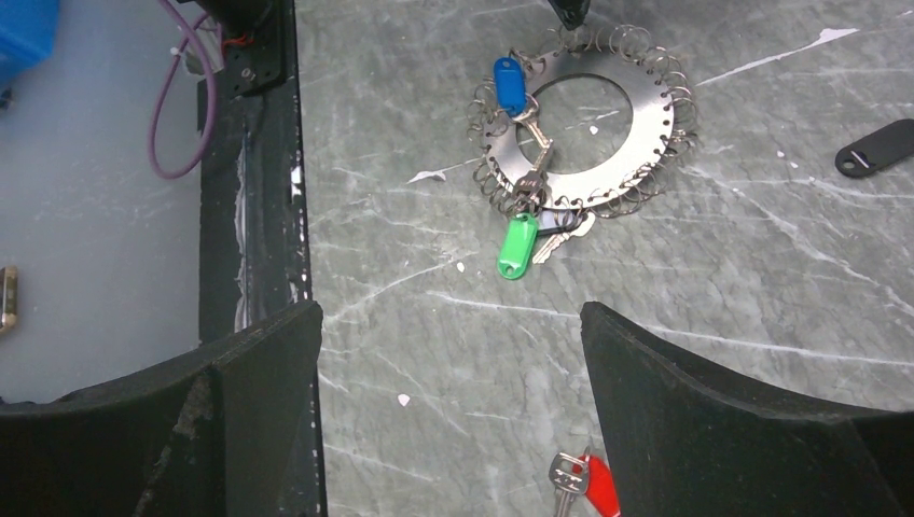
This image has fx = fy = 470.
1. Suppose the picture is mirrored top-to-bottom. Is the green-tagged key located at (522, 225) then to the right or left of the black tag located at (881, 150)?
left
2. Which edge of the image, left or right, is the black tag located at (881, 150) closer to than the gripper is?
right
